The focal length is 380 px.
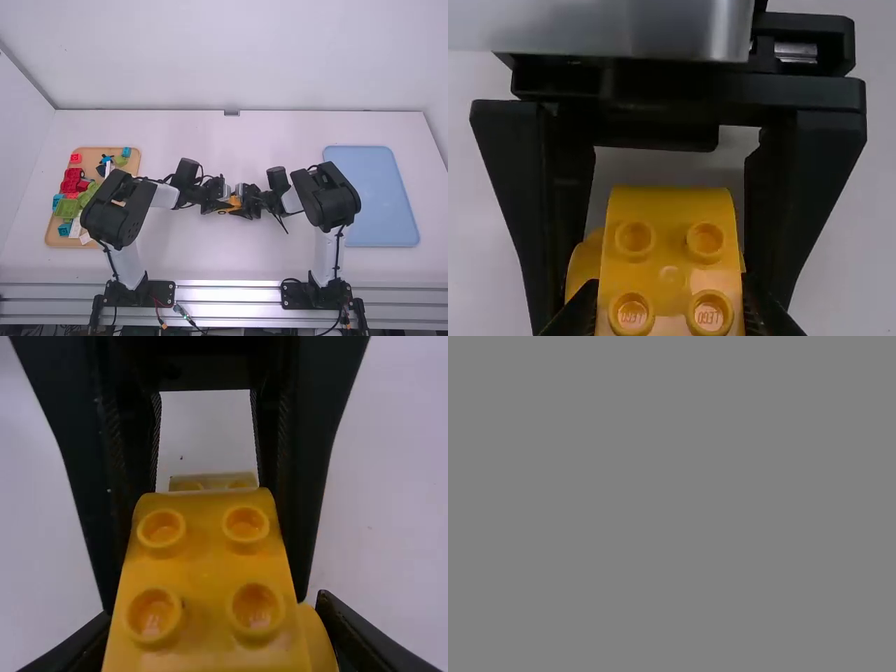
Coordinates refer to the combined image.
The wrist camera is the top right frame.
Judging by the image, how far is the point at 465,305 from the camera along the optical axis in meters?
0.137

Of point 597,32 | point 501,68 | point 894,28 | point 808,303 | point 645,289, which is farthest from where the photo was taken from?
point 894,28

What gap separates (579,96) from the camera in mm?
98

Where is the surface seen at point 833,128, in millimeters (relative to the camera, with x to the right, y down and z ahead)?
(38, -9, 89)

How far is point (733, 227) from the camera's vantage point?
0.095m

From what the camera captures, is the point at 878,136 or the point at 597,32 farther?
the point at 878,136

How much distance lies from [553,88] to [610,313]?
0.057 meters

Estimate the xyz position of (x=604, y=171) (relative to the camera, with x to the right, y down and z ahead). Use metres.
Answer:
(-0.030, 0.002, 0.169)

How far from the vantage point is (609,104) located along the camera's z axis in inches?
3.71

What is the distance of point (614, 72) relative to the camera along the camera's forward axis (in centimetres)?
9.1

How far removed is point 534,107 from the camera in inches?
3.69

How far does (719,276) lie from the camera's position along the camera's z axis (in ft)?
0.287

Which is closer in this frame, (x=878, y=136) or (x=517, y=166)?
(x=517, y=166)

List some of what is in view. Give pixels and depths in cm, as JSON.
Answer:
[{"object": "yellow blocks", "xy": [671, 284], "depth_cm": 8.6}]

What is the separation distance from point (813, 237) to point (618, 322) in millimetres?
54

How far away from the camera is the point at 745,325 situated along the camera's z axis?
0.078 m

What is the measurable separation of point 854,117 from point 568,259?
0.088 m

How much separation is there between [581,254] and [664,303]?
3.4 cm
